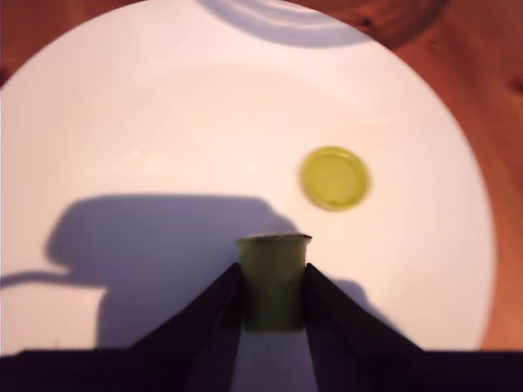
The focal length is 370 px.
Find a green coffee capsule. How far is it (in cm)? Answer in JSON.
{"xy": [271, 278], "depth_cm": 11.5}
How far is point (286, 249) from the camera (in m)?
0.12
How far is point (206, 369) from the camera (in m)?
0.08
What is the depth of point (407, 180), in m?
0.17
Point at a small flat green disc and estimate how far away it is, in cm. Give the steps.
Position in the image: (334, 177)
Opposite edges: (300, 178), (369, 178)
Span in pixels = 369 − 300 = 69 px
Physical span ≈ 3.2 cm
Distance from the camera = focal length × physical span ÷ span in pixels = 370 × 3.2 ÷ 69 = 17.2 cm
